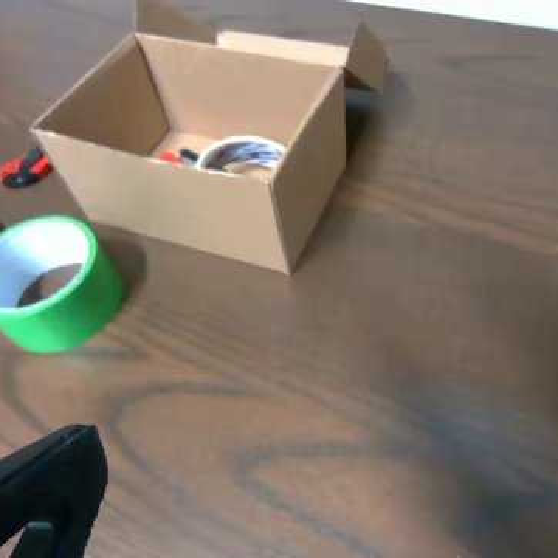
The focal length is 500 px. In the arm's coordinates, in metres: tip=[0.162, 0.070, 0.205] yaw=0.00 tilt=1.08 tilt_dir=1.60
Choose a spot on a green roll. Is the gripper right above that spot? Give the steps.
Green roll: pixel (47, 242)
Going straight down, the gripper lands: below the image
Error right in the image ≈ -0.236 m
Error up in the image ≈ 0.220 m
Image right, in the arm's axes = (cos(yaw), sin(yaw)) = (cos(0.00), sin(0.00)) = (1.000, 0.000)
Image up, in the arm's axes = (-sin(yaw), cos(yaw)) = (0.000, 1.000)
Move = error right × image right + error up × image up = -0.236 × (1.000, 0.000) + 0.220 × (0.000, 1.000) = (-0.236, 0.220) m
Goal = tip + move = (0.162, 0.070) + (-0.236, 0.220) = (-0.074, 0.290) m
Length of the move = √((-0.236)² + 0.220²) = 0.323 m
Lined up (within 0.02 m)? 0.323 ≥ 0.02, so no
